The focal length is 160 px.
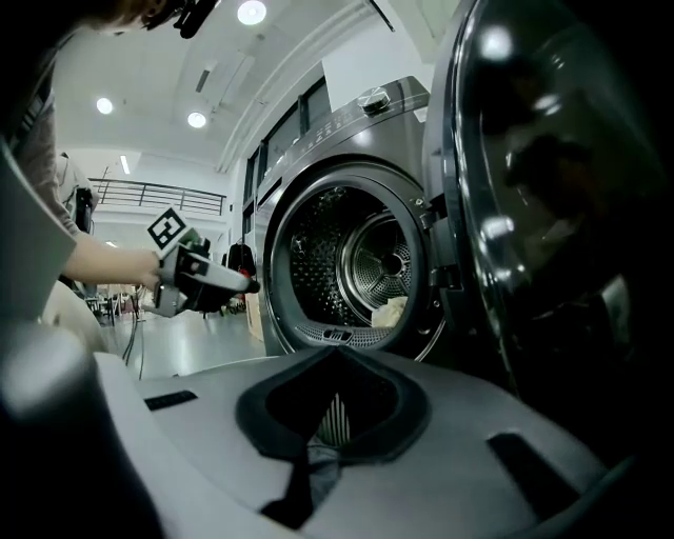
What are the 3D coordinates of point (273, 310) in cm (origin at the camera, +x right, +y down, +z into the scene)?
(-18.6, 12.9, 44.2)

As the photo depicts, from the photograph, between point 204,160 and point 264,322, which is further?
point 204,160

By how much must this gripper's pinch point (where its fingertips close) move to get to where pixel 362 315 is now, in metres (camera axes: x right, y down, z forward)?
(0.133, 0.180, 0.623)

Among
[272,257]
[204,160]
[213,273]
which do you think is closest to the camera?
[213,273]

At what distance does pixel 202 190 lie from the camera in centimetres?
374.1

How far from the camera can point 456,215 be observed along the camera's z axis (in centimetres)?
10.6

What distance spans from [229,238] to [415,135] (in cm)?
457.5

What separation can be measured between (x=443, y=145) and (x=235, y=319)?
2792mm

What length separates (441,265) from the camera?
0.475 feet

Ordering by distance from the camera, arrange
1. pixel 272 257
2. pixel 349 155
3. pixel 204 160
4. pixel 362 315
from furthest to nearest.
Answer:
pixel 204 160 → pixel 362 315 → pixel 272 257 → pixel 349 155

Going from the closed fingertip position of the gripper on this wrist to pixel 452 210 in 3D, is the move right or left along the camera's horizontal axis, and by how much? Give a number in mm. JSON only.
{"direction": "right", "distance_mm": 104}

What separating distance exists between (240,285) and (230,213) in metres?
4.713

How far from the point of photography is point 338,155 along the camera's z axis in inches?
10.87

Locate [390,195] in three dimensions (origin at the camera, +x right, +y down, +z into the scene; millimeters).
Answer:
(85, -112, 231)

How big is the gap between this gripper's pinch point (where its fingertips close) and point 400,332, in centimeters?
16.4

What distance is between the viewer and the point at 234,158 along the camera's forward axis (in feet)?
12.825

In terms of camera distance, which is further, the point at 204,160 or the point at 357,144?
the point at 204,160

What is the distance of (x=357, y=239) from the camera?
2.567 ft

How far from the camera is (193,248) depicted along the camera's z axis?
0.628 feet

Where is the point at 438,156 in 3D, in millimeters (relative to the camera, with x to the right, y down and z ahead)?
(98, -106, 118)

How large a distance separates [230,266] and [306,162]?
9.979ft

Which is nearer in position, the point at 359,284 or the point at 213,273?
the point at 213,273

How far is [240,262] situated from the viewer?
9.243ft

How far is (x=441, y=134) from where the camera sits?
0.105 metres

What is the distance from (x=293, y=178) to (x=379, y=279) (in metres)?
0.559

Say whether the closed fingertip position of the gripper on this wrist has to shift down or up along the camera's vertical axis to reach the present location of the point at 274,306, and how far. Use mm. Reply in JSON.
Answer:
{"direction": "down", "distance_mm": 67}

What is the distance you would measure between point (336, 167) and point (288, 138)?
12.025 ft
